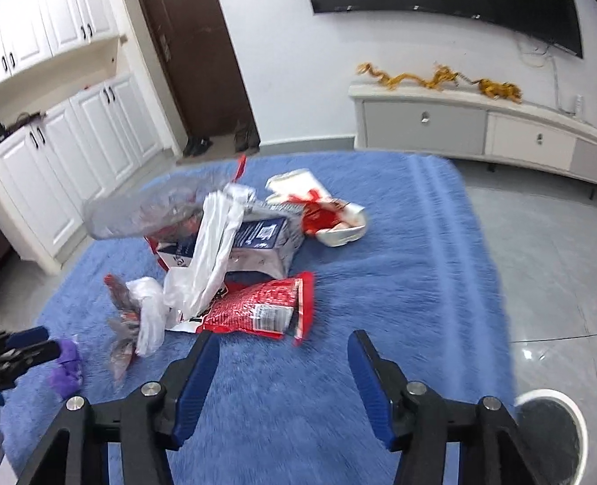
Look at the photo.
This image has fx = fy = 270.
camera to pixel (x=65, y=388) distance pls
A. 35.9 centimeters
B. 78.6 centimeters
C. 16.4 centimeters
C
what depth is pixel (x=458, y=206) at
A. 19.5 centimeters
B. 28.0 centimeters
B
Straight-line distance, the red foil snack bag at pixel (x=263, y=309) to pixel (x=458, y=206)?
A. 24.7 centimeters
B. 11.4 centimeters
A
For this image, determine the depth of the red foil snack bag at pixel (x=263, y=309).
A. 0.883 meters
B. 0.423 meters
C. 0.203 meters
C
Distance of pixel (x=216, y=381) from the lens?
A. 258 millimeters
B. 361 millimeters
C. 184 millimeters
C
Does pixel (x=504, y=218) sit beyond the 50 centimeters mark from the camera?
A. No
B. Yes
B
